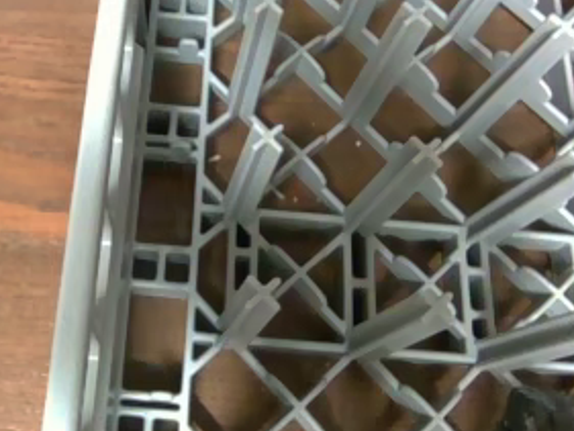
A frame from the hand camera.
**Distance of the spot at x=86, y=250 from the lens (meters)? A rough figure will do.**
Approximately 0.19 meters.

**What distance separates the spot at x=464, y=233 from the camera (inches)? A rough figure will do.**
Looks like 12 inches.

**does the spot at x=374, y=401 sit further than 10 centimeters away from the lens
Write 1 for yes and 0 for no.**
1

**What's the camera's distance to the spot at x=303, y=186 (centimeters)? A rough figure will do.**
About 30 centimeters.

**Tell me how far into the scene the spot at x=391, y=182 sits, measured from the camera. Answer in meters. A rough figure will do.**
Roughly 0.26 meters from the viewpoint.

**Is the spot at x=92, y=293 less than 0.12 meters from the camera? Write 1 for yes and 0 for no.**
0

